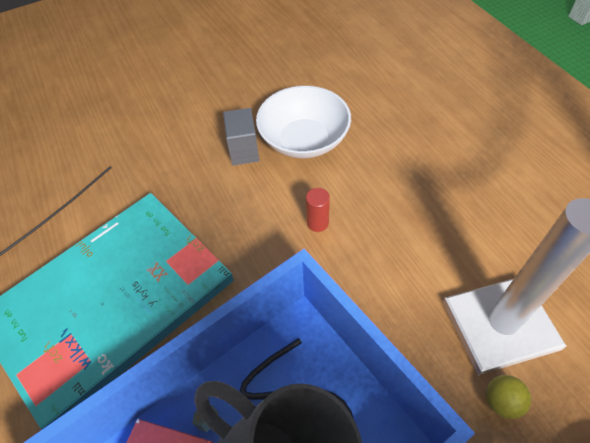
depth from camera for the ball at [508, 397]
In millimetres, please. Roughly is fine. Answer in JSON.
=> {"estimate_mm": 403}
depth from camera for the mug at [280, 416]
In millimetres, please. Roughly is fine. Answer in JSON.
=> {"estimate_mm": 366}
depth from camera for the block at [241, 137]
In millimetres, please. Roughly is fine. Answer in JSON.
=> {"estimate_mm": 561}
depth from camera for the bowl at [303, 121]
In millimetres, please. Roughly is fine. Answer in JSON.
=> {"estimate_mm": 633}
